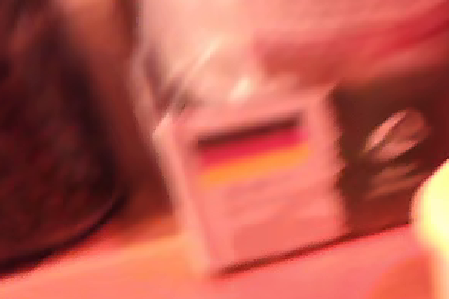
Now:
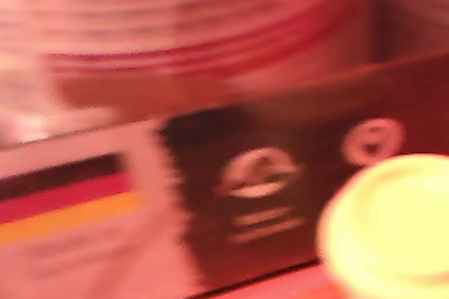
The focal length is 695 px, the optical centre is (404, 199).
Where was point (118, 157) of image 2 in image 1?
[298, 118]
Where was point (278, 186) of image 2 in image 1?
[413, 144]
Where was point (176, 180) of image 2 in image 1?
[338, 138]
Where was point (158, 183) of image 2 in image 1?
[324, 140]
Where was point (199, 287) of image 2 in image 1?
[343, 230]
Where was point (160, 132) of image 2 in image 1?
[330, 98]
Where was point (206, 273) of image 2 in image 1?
[349, 219]
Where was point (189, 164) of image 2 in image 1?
[348, 126]
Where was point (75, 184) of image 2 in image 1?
[266, 138]
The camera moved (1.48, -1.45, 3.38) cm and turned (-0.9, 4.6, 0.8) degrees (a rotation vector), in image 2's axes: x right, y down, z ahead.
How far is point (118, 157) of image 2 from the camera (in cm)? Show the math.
In image 1: (298, 118)
Lens distortion: small
Without the rotation = (298, 118) rotated by (0.9, -4.6, -0.8) degrees = (239, 107)
Parallax in x = 239 - 118 = 121 px
Pixels from centre = 239 - 404 = -165 px
Depth = (focal length * move right - pixels from centre * move ahead) / parallax = (695 * 1.48 - (-165) * 3.38) / 121 = (1028.6 - (-557.7)) / 121 = 1586.3 / 121 = 13.1 cm
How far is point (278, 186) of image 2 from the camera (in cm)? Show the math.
In image 1: (413, 144)
Lens distortion: small
Without the rotation = (413, 144) rotated by (0.9, -4.6, -0.8) degrees = (356, 133)
Parallax in x = 356 - 278 = 78 px
Pixels from centre = 356 - 404 = -48 px
Depth = (focal length * move right - pixels from centre * move ahead) / parallax = (695 * 1.48 - (-48) * 3.38) / 78 = (1028.6 - (-162.24)) / 78 = 1190.84 / 78 = 15.3 cm
